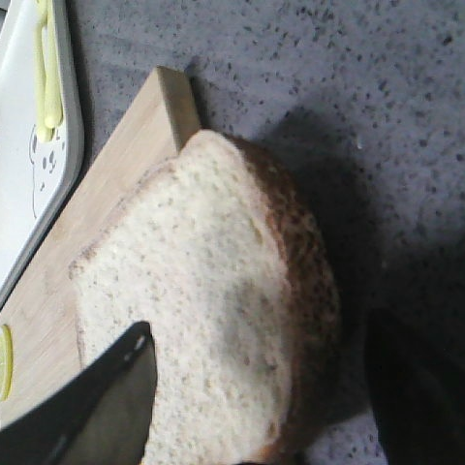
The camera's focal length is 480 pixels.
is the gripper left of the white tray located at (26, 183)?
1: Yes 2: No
2: No
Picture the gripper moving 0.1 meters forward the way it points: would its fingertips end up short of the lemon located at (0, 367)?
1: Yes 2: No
1: Yes
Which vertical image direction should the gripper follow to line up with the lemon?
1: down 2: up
1: down
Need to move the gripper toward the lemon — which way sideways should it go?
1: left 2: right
1: left
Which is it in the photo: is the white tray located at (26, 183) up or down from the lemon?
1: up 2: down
1: up
